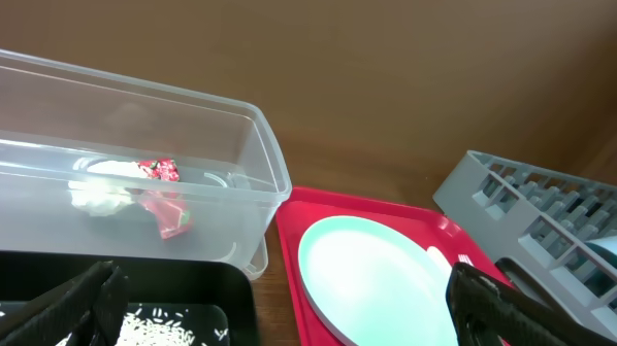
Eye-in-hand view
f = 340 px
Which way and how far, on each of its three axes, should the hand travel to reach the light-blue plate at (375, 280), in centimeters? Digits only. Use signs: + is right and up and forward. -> [9.5, -20.2, 19.7]
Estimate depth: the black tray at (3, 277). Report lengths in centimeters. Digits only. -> 21.9
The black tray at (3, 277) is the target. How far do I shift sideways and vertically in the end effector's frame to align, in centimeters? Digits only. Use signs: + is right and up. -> [-18.7, -9.3]
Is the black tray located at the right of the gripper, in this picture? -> No
